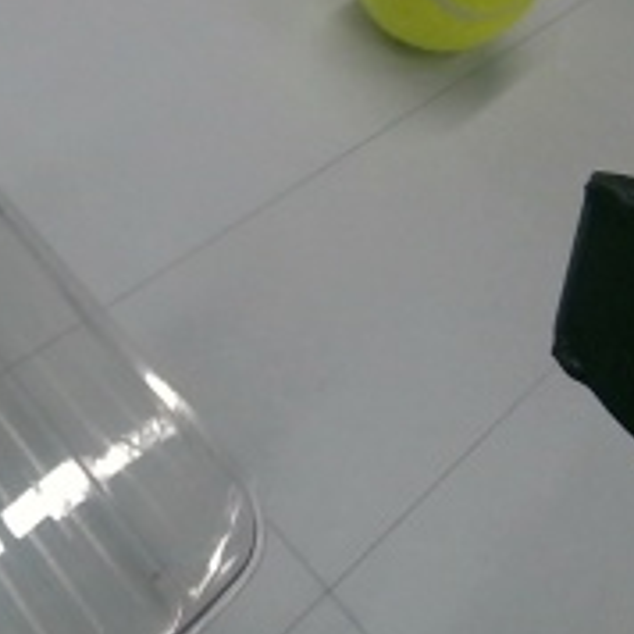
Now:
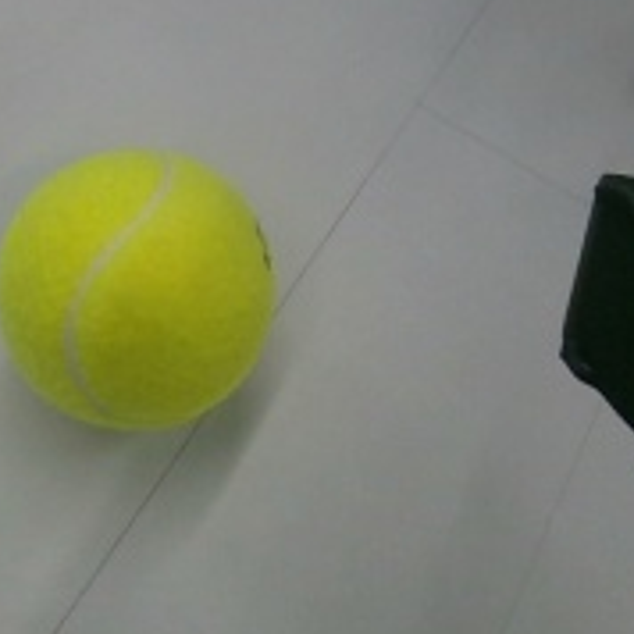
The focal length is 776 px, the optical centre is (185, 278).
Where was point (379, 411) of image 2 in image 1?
[593, 109]
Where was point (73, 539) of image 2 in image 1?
[367, 110]
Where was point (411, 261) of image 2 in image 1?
[627, 42]
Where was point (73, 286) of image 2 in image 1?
out of view
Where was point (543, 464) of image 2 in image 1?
out of view
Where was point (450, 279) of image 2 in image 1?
out of view
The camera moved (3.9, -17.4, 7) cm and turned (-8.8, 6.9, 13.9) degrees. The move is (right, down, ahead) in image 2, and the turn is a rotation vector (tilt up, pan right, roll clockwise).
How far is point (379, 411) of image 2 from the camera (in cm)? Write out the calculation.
Match in image 1: (593, 109)
Lens distortion: small
Without the rotation = (593, 109) rotated by (8.8, -6.9, -13.9) degrees = (434, -92)
Shift in y = -92 − 411 = -503 px
Pixels from centre = -92 − 278 = -370 px
Depth = (focal length × move down − pixels from centre × move ahead) ÷ shift = (776 × (-17.4) − (-370) × 7) ÷ (-503) = (-13502.4 − (-2590)) ÷ (-503) = -10912.4 ÷ (-503) = 21.7 cm
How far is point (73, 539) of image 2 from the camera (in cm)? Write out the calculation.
Match in image 1: (367, 110)
Lens distortion: small
Without the rotation = (367, 110) rotated by (8.8, -6.9, -13.9) degrees = (217, -44)
Shift in y = -44 − 539 = -583 px
Pixels from centre = -44 − 278 = -322 px
Depth = (focal length × move down − pixels from centre × move ahead) ÷ shift = (776 × (-17.4) − (-322) × 7) ÷ (-583) = (-13502.4 − (-2254)) ÷ (-583) = -11248.4 ÷ (-583) = 19.3 cm
